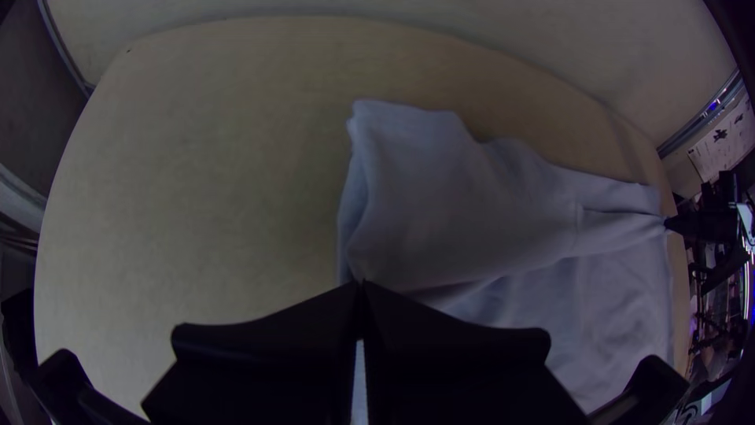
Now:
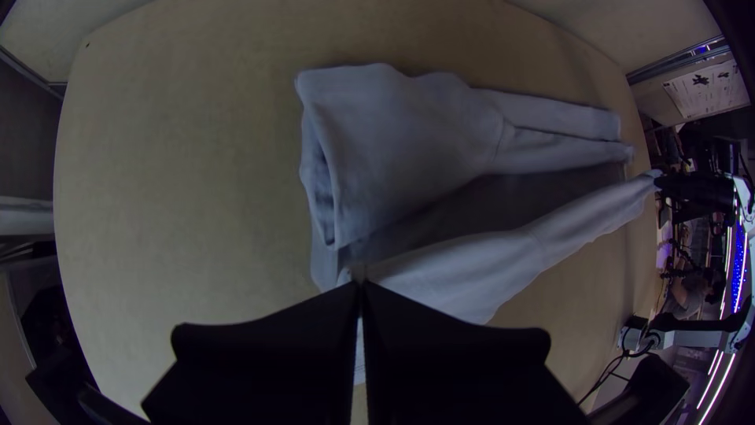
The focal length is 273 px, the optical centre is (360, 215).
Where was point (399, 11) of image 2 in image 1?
[459, 73]
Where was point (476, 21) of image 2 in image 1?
[533, 93]
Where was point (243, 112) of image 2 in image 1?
[278, 153]
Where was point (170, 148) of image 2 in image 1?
[182, 176]
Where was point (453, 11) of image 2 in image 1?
[511, 80]
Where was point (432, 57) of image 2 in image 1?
[496, 124]
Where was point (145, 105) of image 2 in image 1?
[168, 122]
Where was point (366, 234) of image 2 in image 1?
hidden
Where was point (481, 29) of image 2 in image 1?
[538, 101]
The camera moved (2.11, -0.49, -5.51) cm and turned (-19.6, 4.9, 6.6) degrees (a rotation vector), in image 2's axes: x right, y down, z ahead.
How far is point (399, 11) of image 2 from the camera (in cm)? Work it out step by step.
Match in image 1: (459, 73)
Lens distortion: too large to triangulate
Depth ≈ 24.6 cm
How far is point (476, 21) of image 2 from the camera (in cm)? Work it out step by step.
Match in image 1: (533, 93)
Lens distortion: too large to triangulate
Depth ≈ 27.1 cm
